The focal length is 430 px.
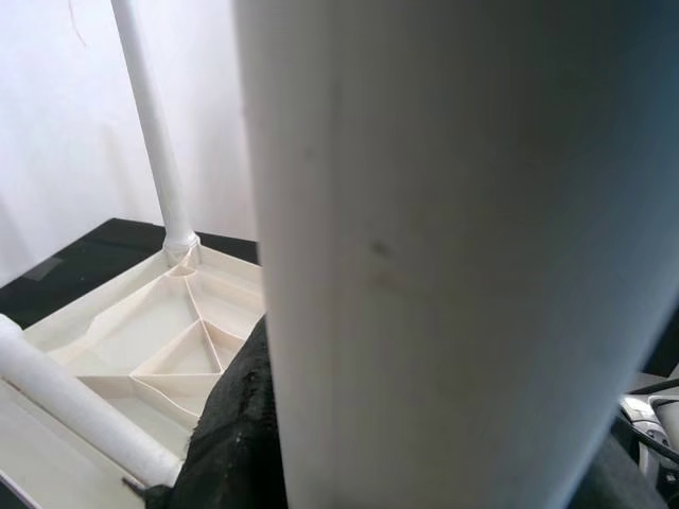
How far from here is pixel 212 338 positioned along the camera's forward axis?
481 mm

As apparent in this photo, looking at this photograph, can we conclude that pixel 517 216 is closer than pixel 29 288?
Yes

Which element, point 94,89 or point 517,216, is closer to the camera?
point 517,216

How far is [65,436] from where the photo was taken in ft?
1.284

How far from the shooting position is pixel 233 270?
0.590 meters

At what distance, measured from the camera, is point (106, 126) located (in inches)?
27.84

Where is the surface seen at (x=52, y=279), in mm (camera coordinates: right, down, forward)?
(-419, 34, 622)

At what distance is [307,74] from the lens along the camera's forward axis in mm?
49

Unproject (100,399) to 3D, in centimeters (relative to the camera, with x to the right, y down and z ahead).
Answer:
(-22.2, 13.2, 39.4)

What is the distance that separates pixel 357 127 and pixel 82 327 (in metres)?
0.546

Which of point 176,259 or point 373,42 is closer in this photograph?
point 373,42

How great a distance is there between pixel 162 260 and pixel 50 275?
183 millimetres

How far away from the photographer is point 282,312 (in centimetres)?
6.3

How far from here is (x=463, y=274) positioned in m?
0.050

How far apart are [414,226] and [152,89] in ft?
1.840

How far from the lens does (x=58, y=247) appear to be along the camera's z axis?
67.4 cm

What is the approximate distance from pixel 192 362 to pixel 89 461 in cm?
12.1

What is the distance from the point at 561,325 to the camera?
0.170 feet

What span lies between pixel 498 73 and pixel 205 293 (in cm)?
55.3

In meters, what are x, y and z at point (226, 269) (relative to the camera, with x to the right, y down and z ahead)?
(-0.159, 0.020, 0.594)

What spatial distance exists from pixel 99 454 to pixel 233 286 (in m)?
0.238
